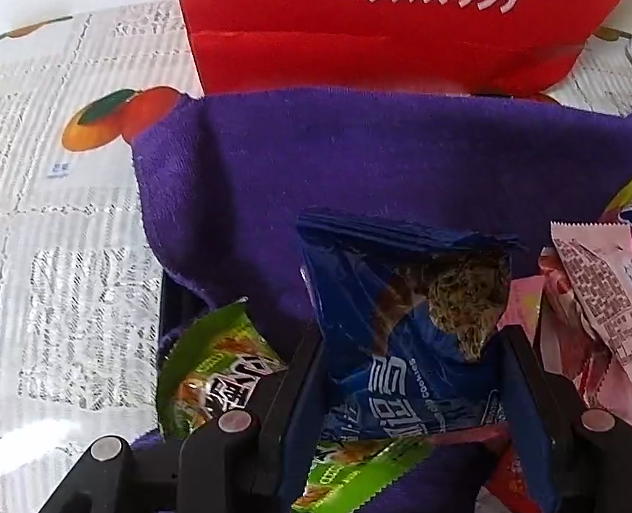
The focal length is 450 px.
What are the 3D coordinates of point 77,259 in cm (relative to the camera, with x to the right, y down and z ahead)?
(-12.3, 0.4, 20.4)

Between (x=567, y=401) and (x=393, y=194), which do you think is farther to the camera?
(x=393, y=194)

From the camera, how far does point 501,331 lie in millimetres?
102

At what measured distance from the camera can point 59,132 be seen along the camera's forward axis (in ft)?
0.775

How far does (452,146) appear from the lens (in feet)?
0.687

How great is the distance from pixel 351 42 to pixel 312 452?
0.186 m

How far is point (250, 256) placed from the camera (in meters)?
0.200

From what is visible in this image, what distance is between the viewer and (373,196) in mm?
210

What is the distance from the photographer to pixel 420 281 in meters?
0.099

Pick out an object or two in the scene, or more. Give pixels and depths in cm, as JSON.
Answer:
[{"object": "blue cookie packet", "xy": [413, 313], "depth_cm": 9.8}, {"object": "green snack packet", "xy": [203, 364], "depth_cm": 13.9}, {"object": "purple cloth", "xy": [348, 169], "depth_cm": 20.9}]

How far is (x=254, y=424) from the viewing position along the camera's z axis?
0.268ft

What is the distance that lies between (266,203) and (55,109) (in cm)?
16.9

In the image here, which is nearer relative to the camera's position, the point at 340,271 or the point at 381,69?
the point at 340,271

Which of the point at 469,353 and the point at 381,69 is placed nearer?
the point at 469,353

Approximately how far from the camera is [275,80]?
0.757 ft

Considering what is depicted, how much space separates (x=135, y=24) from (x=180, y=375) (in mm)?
262

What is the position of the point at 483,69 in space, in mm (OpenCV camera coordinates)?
(90, -105, 219)
